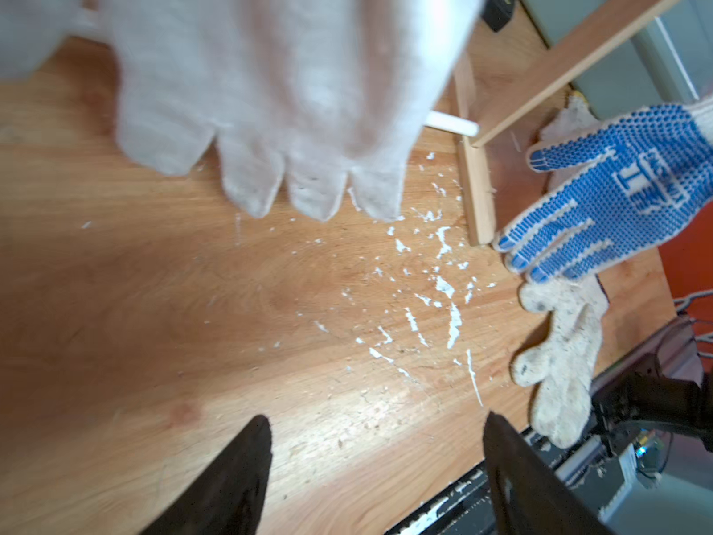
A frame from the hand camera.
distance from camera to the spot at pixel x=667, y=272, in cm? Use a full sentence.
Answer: Seen from the camera, the spot at pixel x=667, y=272 lies at a depth of 56.8 cm.
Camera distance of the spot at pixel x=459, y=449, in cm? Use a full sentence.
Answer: The spot at pixel x=459, y=449 has a depth from the camera of 25.1 cm.
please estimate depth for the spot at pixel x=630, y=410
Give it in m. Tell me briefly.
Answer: The depth of the spot at pixel x=630, y=410 is 0.372 m.
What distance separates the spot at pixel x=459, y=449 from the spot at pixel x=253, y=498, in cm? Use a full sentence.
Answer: The straight-line distance between the spot at pixel x=459, y=449 and the spot at pixel x=253, y=498 is 21.8 cm.
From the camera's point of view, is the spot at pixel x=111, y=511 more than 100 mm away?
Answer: yes
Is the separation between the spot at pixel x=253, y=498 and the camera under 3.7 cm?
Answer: no
